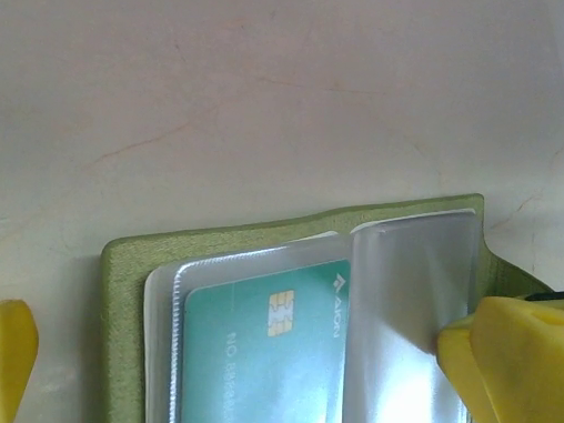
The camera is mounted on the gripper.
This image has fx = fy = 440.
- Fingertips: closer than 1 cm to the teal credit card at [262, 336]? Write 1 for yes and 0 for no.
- 0
